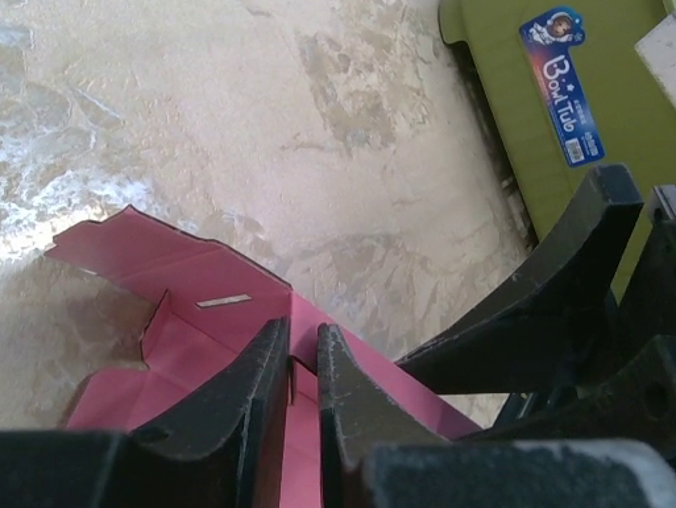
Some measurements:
Please give distance of point (62, 173) from point (450, 273). [centimeters] A rough figure will do. Number only. -> 27
Which is the far one, point (456, 188) or point (62, 173)? -> point (456, 188)
Check which of the raised pink panel at (185, 325) and point (103, 479) is farther from the camera. -> raised pink panel at (185, 325)
Point (456, 188) and the raised pink panel at (185, 325): distance, in centimeters? A rough figure will do. Number only. -> 27
Which of point (248, 430) and point (298, 197) is the camera farther from? -> point (298, 197)
